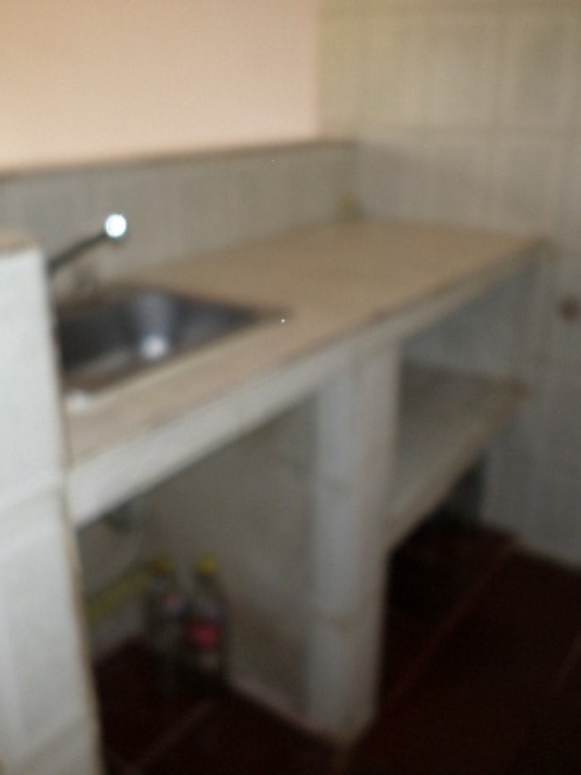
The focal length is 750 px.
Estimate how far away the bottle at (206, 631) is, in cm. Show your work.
Endpoints: (206, 556), (206, 689)
Physical size ≈ 30.5 cm
Apparent size = 689 - 556 = 133 px
Depth = focal length · physical size / apparent size = 750 · 30.5 / 133 = 172.0 cm
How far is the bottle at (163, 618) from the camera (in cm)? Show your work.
Endpoints: (166, 558), (160, 693)
Physical size ≈ 31.2 cm
Apparent size = √((166 - 160)² + (693 - 558)²) = 135 px
Depth = focal length · physical size / apparent size = 750 · 31.2 / 135 = 173.3 cm
